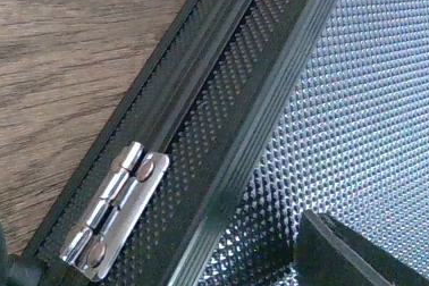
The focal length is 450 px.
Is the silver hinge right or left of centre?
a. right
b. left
b
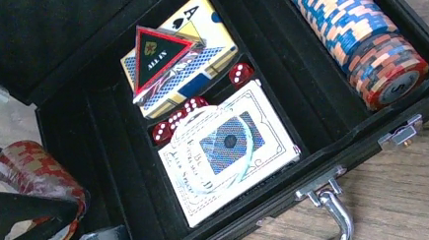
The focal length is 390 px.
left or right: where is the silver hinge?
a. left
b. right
b
